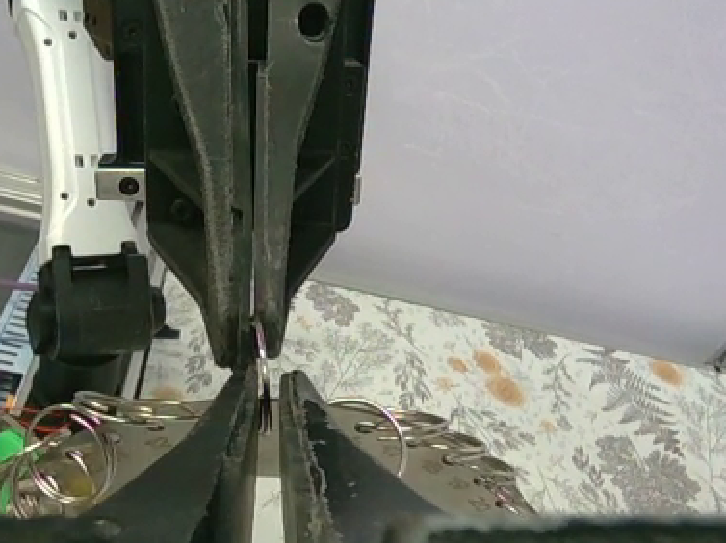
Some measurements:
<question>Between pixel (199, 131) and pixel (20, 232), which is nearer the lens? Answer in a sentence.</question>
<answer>Checking pixel (20, 232) against pixel (199, 131), the one with less depth is pixel (199, 131).</answer>
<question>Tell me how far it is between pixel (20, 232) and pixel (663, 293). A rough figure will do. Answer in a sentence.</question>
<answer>Pixel (20, 232) and pixel (663, 293) are 747mm apart.</answer>
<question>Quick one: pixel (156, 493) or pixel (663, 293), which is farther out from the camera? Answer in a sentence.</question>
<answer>Of pixel (663, 293) and pixel (156, 493), the camera is farther from pixel (663, 293).</answer>
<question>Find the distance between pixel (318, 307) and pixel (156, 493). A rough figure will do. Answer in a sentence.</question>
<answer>The Euclidean distance from pixel (318, 307) to pixel (156, 493) measures 703mm.</answer>
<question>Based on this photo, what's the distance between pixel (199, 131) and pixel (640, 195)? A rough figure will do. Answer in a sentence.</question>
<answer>Pixel (199, 131) and pixel (640, 195) are 776mm apart.</answer>
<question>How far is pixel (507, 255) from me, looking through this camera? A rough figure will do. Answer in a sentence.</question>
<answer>Pixel (507, 255) lies at roughly 901mm from the camera.</answer>
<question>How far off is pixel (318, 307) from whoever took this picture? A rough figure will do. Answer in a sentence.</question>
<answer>Pixel (318, 307) sits 786mm from the camera.</answer>
